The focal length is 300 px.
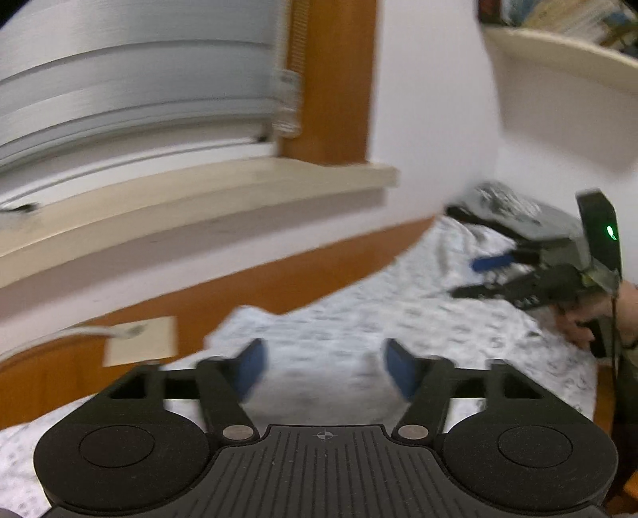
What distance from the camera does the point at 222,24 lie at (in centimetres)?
25.3

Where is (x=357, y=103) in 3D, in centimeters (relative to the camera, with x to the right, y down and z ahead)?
(3.9, -20.9, 32.9)

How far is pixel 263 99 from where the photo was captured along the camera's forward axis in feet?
1.11

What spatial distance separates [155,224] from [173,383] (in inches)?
7.27

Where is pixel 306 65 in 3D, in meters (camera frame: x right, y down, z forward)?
(-0.023, -0.254, 0.303)

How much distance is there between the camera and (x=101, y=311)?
246mm

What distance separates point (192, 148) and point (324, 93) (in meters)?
0.18

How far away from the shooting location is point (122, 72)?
0.696ft

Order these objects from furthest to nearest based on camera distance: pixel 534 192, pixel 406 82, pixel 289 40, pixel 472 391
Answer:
1. pixel 534 192
2. pixel 406 82
3. pixel 289 40
4. pixel 472 391

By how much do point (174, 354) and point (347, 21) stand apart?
0.40 metres

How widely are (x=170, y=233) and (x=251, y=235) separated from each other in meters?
0.10

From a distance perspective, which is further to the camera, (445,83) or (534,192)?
(534,192)

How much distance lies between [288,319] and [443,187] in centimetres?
47.2

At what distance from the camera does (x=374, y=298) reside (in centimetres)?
29.5

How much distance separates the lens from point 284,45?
12.05 inches

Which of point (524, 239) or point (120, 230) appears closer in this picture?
point (120, 230)

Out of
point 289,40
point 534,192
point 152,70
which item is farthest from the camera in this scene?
point 534,192

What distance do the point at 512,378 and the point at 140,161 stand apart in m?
0.39

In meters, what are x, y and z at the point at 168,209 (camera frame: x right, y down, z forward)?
(-0.132, -0.053, 0.224)

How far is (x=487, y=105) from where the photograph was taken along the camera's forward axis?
565 mm

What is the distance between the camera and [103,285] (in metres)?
0.24

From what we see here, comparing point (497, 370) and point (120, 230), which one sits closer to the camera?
point (497, 370)

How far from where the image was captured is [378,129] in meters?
0.39
